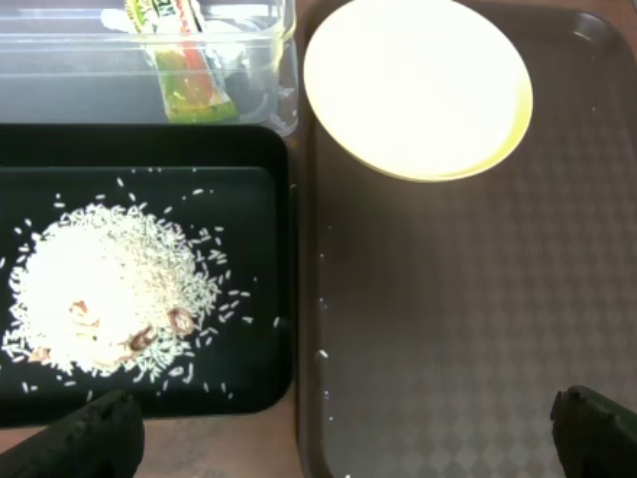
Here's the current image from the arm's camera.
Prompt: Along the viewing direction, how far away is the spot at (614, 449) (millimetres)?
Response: 69 millimetres or so.

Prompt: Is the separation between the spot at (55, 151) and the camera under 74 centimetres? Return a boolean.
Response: True

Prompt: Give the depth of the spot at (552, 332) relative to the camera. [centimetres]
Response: 32.4 centimetres or so.

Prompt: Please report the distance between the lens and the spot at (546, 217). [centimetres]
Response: Roughly 35.7 centimetres.

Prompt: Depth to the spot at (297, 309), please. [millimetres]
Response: Roughly 313 millimetres.

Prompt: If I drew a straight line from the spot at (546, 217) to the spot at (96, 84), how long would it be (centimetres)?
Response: The distance is about 36.3 centimetres.

